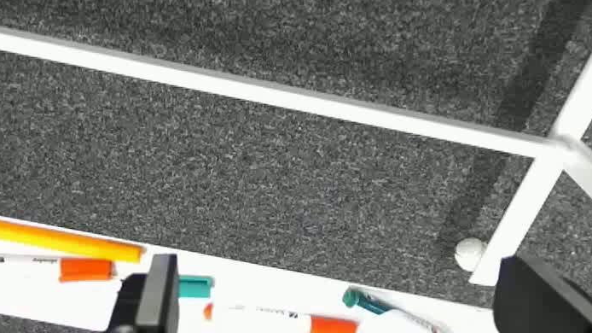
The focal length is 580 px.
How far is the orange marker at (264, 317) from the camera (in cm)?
52.4
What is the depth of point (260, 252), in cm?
147.1
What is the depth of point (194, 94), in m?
1.258
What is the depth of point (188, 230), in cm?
144.7
